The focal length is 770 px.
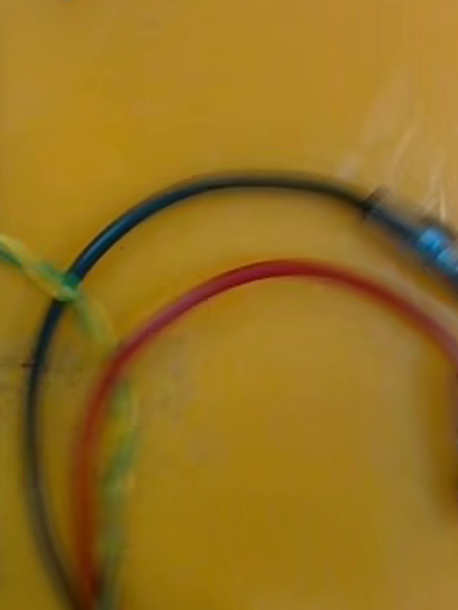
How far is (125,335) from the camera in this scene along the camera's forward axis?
0.286ft

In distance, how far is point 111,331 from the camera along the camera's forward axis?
8.7 centimetres

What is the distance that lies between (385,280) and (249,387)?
0.020m

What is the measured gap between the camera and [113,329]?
0.087 metres

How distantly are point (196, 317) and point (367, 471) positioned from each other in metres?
0.029

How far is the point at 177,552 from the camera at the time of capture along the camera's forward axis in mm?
93

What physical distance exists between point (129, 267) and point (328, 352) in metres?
0.026

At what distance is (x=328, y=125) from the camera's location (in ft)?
0.286

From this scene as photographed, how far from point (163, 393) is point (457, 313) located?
0.118 ft

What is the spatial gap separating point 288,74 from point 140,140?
0.017 meters

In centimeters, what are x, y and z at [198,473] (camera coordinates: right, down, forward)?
(-0.4, 2.0, 9.1)

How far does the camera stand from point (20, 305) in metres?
0.085

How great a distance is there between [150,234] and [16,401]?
25 millimetres

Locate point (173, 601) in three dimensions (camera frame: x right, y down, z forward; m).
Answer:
(-0.007, 0.037, 0.094)

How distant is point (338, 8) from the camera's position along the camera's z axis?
85 mm

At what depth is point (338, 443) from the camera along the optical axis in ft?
0.308

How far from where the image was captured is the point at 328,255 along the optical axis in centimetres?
9.0

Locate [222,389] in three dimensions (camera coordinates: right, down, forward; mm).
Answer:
(-1, 10, 90)
